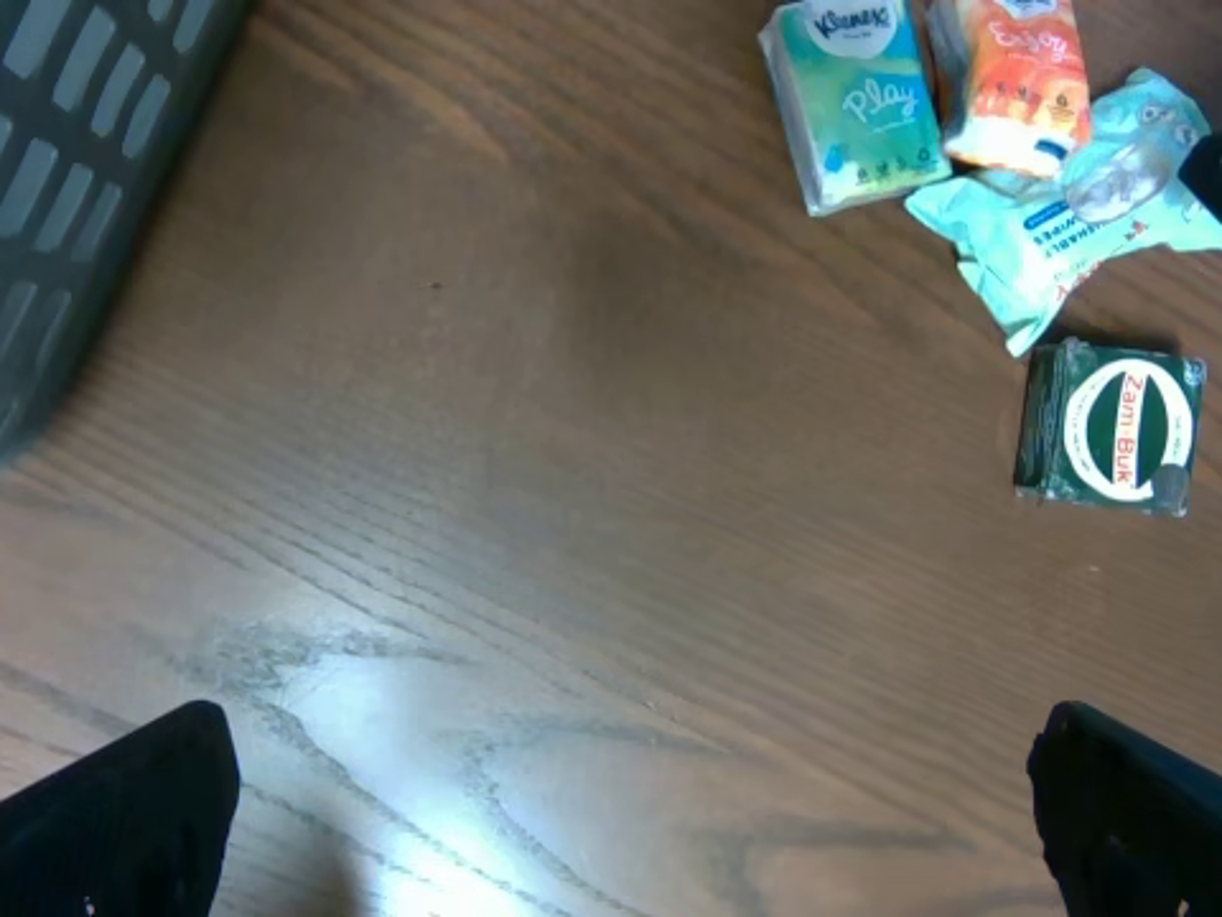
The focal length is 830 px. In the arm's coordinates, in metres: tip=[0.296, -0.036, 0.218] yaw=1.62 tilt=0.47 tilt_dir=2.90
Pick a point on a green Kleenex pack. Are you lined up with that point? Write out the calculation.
Green Kleenex pack: pixel (838, 42)
Spot straight below the gripper: (538, 540)
Error right in the picture ≈ 0.104 m
Error up in the picture ≈ 0.185 m
Picture right, in the arm's axes = (cos(yaw), sin(yaw)) = (cos(1.62), sin(1.62)) = (-0.049, 0.999)
Picture up, in the arm's axes = (-sin(yaw), cos(yaw)) = (-0.999, -0.049)
Move = error right · picture right + error up · picture up = 0.104 · (-0.049, 0.999) + 0.185 · (-0.999, -0.049) = (-0.190, 0.095) m
Goal = tip + move = (0.296, -0.036) + (-0.190, 0.095) = (0.106, 0.059) m
Length of the move = √((-0.190)² + 0.095²) = 0.212 m
Lined up (within 0.02 m)? 0.212 ≥ 0.02, so no
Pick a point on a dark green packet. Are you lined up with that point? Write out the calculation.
Dark green packet: pixel (1111, 406)
Spot straight below the gripper: (538, 540)
Error right in the picture ≈ 0.221 m
Error up in the picture ≈ 0.055 m
Picture right, in the arm's axes = (cos(yaw), sin(yaw)) = (cos(1.62), sin(1.62)) = (-0.049, 0.999)
Picture up, in the arm's axes = (-sin(yaw), cos(yaw)) = (-0.999, -0.049)
Move = error right · picture right + error up · picture up = 0.221 · (-0.049, 0.999) + 0.055 · (-0.999, -0.049) = (-0.066, 0.218) m
Goal = tip + move = (0.296, -0.036) + (-0.066, 0.218) = (0.230, 0.182) m
Length of the move = √((-0.066)² + 0.218²) = 0.228 m
Lined up (within 0.02 m)? 0.228 ≥ 0.02, so no
